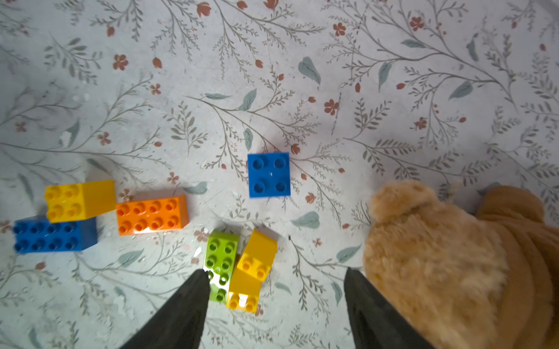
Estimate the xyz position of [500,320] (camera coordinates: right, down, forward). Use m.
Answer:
(0.157, 0.099, 0.138)

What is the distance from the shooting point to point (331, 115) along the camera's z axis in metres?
0.23

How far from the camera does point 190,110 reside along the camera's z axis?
0.717 feet

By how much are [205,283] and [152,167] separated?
17.4 cm

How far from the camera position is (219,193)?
0.22 metres

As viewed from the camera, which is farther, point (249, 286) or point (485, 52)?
point (485, 52)

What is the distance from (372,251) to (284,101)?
17.1 centimetres

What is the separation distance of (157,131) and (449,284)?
0.30 metres

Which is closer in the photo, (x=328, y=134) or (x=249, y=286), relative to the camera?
(x=249, y=286)

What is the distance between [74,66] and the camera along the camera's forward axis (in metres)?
0.21

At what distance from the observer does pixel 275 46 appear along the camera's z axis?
0.22 metres

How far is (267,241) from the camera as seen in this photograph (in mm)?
215

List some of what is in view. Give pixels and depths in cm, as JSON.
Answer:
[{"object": "brown plush toy", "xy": [454, 265], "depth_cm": 14.5}]

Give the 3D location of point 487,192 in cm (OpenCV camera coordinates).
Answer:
(25.2, 2.4, 23.3)

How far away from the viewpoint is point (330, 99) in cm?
22.5

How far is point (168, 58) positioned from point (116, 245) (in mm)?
205

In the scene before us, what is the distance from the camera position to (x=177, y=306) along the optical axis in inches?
2.79
